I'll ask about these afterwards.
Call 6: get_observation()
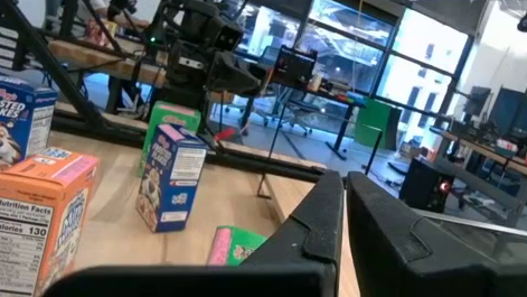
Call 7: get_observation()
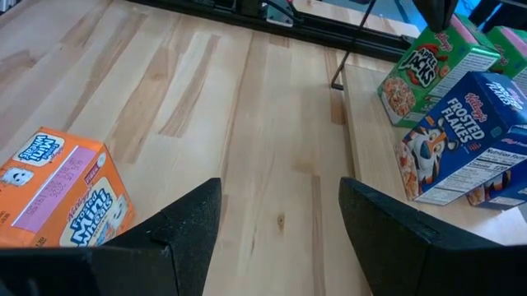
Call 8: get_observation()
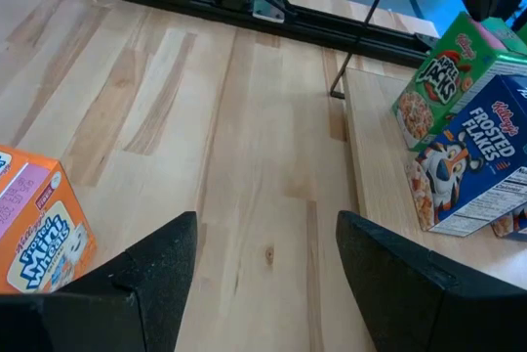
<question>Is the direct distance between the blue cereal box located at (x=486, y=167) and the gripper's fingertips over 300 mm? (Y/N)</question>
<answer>N</answer>
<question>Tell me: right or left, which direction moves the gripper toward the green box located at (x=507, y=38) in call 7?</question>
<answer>Right</answer>
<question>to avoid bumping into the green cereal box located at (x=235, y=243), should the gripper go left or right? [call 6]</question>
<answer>Right</answer>
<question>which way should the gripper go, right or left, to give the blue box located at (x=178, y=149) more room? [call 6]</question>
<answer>Right</answer>
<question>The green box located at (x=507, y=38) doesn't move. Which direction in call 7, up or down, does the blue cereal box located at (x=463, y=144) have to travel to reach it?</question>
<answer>Up</answer>
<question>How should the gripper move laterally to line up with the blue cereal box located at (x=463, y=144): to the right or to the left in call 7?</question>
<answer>Right</answer>
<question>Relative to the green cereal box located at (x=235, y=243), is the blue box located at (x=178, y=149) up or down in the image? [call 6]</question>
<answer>Up</answer>
